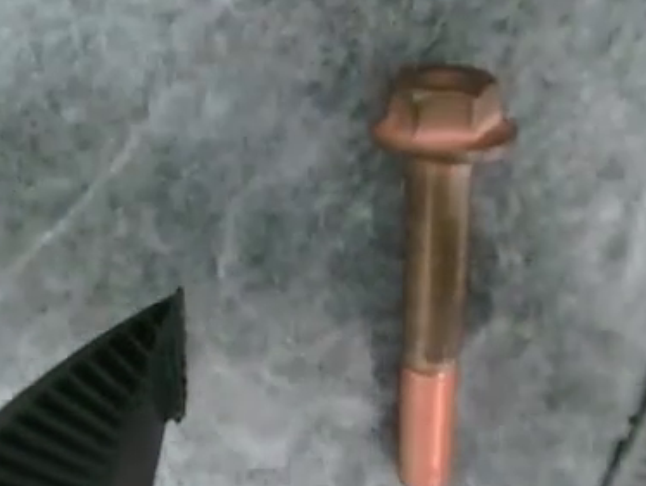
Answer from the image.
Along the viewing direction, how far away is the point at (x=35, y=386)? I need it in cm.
Depth: 10.0cm.
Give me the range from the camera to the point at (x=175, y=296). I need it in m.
0.128m from the camera.
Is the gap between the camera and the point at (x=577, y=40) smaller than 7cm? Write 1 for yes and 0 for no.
0
